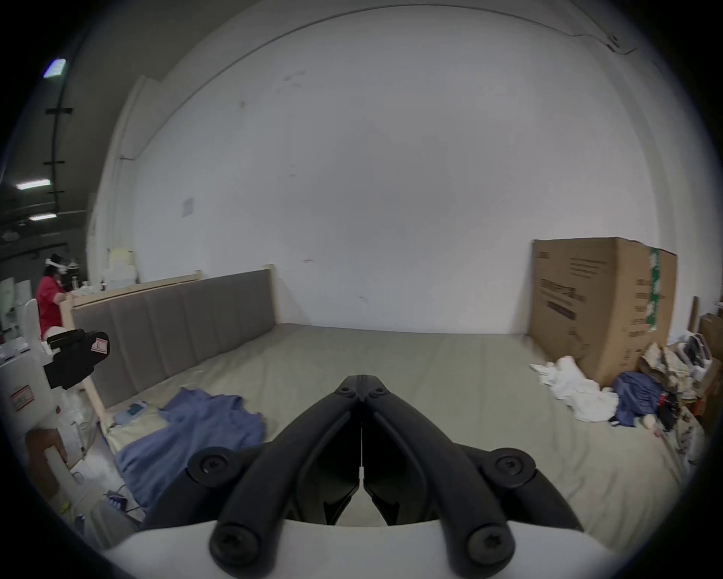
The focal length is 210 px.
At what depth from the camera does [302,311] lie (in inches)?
51.95

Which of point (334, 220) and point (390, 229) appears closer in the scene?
point (390, 229)

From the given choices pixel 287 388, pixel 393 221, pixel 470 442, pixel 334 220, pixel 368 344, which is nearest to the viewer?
pixel 470 442

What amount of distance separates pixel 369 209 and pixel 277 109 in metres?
1.10

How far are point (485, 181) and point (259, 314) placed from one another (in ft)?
4.71

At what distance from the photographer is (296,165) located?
3.796 ft

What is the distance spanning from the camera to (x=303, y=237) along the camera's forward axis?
123.1 centimetres

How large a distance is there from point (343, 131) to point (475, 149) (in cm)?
74.7

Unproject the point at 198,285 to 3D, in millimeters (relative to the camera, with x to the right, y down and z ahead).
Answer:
(-717, -21, 769)

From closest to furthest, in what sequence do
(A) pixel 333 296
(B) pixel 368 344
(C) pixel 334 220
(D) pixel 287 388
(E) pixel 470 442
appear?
(E) pixel 470 442
(D) pixel 287 388
(B) pixel 368 344
(C) pixel 334 220
(A) pixel 333 296

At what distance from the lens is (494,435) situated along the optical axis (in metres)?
0.37

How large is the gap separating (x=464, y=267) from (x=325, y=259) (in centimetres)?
76.1

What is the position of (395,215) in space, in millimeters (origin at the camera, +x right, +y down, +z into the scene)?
(180, -385, 1057)

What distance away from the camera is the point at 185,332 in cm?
68.8

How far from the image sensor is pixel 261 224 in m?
1.30

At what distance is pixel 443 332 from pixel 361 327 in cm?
46.3

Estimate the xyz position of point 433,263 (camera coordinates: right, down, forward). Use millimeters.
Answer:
(368, -138, 1045)

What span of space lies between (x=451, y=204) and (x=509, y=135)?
0.57 meters

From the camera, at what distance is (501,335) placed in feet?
3.14

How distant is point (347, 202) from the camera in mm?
1117

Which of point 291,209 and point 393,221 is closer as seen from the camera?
point 393,221

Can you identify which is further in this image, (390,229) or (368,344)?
(390,229)

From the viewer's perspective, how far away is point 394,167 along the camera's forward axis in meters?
1.01
